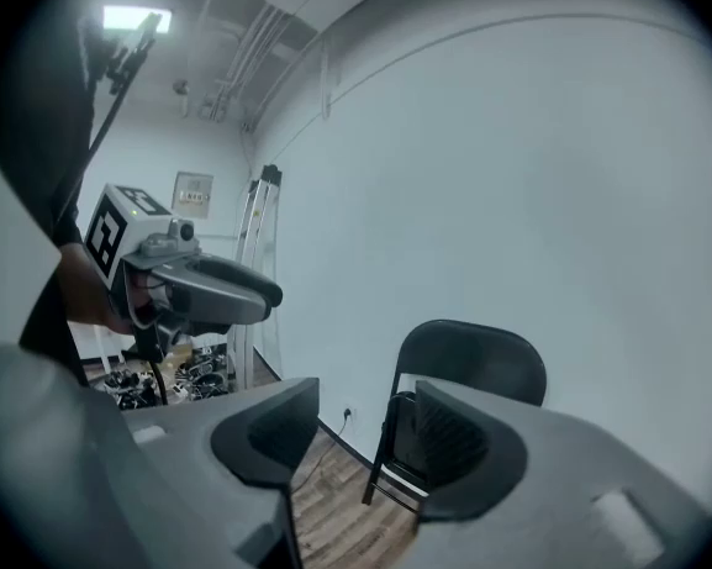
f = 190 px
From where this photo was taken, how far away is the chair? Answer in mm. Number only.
439

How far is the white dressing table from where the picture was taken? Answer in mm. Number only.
Not in frame.

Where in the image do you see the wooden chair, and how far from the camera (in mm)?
Not in this picture.

